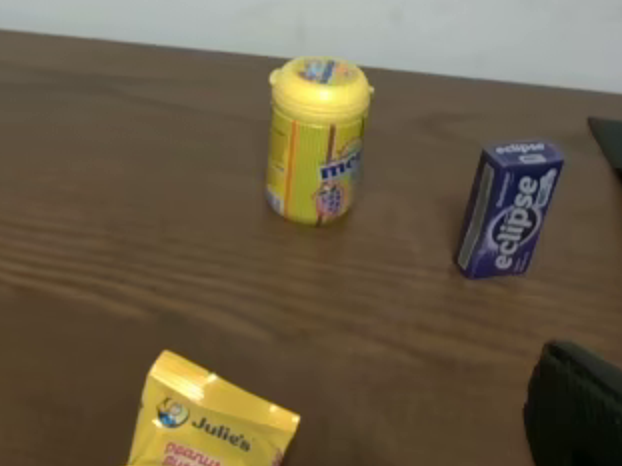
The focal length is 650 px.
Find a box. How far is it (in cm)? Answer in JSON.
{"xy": [511, 209], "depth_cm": 33.5}
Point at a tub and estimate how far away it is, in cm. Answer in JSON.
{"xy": [319, 141], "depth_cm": 36.1}
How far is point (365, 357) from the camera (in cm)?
31.1
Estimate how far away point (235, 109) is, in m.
0.528
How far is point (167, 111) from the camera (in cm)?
52.1
